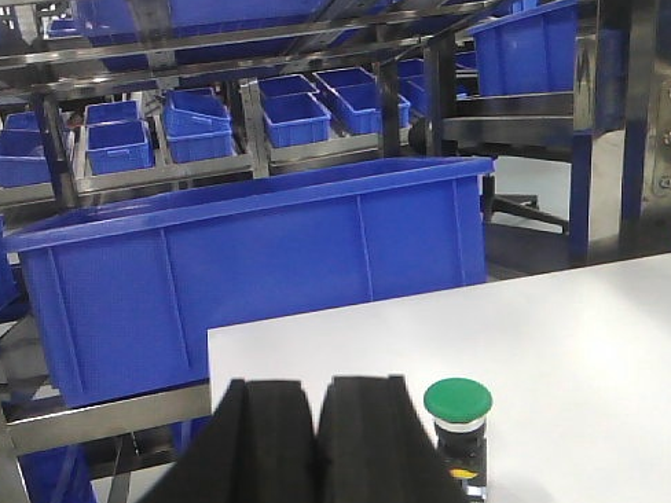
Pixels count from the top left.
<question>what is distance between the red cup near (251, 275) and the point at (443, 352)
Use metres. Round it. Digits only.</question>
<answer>No red cup in view.</answer>
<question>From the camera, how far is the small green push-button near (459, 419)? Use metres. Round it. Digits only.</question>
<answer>0.36</answer>
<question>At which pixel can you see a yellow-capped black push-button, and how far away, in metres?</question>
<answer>No yellow-capped black push-button visible.</answer>
